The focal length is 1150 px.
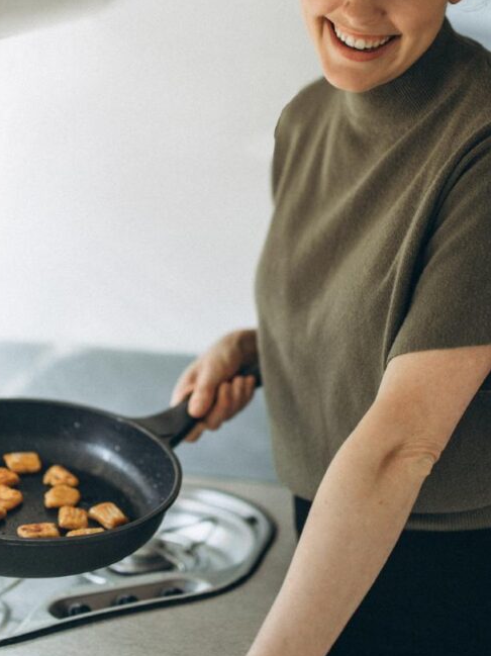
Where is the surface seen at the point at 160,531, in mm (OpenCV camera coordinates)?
(-108, 257, 1476)

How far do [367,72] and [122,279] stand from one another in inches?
26.4

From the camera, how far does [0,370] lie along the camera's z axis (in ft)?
5.43

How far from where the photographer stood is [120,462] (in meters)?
1.34

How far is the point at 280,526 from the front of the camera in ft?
4.83

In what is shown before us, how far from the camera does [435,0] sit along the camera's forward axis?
0.97 m

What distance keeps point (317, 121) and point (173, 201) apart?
38 cm

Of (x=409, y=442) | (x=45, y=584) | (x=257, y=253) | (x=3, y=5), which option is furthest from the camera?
(x=257, y=253)

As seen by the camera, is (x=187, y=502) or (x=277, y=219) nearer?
(x=277, y=219)

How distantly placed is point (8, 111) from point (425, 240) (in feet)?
2.57

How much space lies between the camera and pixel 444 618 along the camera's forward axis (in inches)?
43.7

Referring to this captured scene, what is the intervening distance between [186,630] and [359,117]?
0.56m

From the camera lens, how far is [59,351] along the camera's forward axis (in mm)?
1638

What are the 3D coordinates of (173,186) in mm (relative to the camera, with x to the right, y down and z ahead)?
(-98, -191, 1546)

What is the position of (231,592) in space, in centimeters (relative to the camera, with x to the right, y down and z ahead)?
(-2, 30, 131)

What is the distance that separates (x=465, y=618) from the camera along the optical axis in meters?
1.10

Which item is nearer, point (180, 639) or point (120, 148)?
point (180, 639)

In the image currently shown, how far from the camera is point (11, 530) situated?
1207mm

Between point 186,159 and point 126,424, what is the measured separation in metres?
0.40

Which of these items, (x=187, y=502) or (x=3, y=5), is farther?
(x=187, y=502)

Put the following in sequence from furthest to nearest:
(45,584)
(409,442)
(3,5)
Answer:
(45,584) → (3,5) → (409,442)

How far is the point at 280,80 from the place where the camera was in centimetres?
147

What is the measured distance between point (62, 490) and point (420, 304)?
530mm
